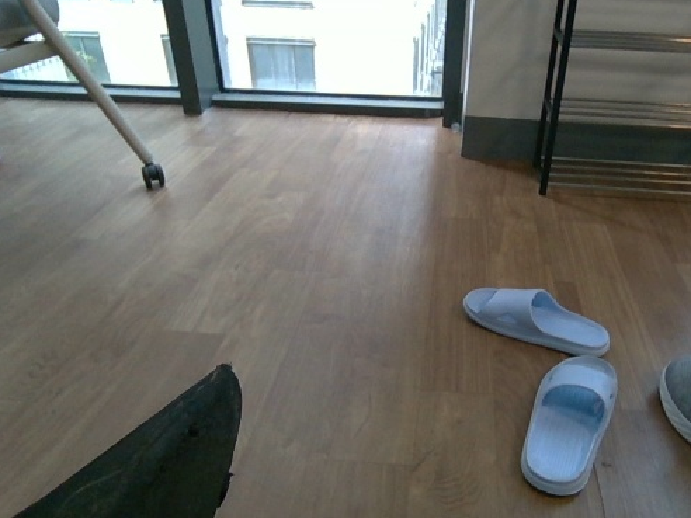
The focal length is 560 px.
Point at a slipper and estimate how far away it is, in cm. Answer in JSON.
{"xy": [576, 393], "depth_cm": 73.2}
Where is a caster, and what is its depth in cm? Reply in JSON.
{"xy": [152, 171], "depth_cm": 134.1}
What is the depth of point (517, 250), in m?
1.099
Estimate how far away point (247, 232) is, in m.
1.174
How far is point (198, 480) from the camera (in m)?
0.086
